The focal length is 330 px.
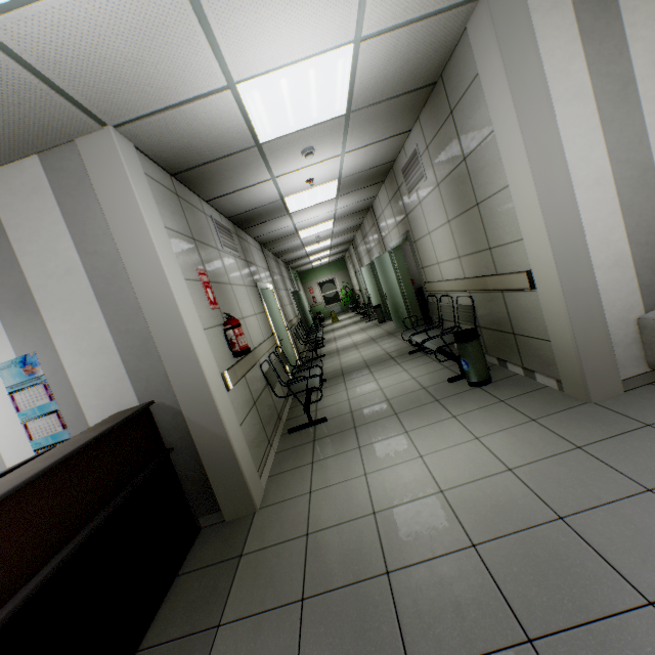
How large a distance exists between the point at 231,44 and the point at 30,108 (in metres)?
1.35

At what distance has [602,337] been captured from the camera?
8.81 ft

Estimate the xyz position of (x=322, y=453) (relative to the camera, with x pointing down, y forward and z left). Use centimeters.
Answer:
(133, 344, 5)

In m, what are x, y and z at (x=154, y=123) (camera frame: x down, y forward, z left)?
(-1.63, 2.61, 1.38)

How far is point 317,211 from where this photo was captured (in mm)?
7027

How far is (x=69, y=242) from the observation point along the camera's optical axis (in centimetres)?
260

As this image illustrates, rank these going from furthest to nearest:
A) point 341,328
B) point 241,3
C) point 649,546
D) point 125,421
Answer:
point 341,328
point 125,421
point 241,3
point 649,546

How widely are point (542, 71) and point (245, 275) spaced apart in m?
4.38

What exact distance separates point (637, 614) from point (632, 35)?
371cm

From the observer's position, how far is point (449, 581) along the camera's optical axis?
5.44 ft

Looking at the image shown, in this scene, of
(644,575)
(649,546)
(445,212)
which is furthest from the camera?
(445,212)

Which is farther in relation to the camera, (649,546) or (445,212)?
(445,212)

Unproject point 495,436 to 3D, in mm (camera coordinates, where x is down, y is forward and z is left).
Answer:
(909, 2732, -1405)

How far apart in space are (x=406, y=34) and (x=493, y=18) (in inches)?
24.7

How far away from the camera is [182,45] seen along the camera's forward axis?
201cm

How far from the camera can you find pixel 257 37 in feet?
7.00

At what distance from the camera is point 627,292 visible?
2.68 metres

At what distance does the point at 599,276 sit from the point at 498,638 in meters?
2.62

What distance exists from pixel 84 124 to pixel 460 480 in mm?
3743

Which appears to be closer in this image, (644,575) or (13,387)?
(644,575)

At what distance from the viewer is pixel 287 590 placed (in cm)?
193

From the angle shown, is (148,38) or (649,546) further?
(148,38)

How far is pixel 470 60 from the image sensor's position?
9.32 ft
